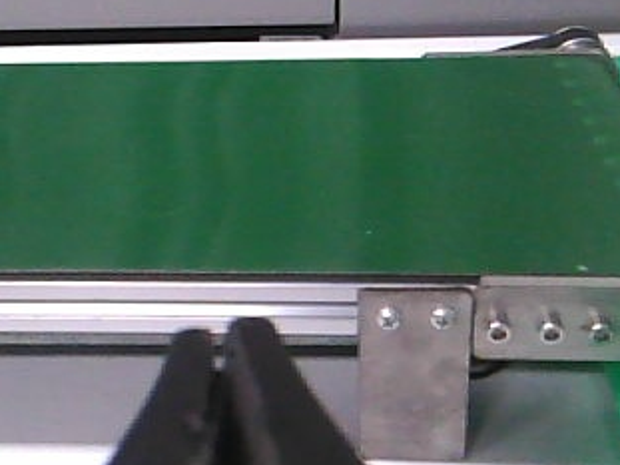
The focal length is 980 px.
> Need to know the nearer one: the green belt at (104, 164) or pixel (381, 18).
green belt at (104, 164)
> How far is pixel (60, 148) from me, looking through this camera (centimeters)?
36.0
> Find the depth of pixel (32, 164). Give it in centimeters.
35.0
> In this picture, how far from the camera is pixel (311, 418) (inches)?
3.6
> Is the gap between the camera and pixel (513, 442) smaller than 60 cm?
Yes.
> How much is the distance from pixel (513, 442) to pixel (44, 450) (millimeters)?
156
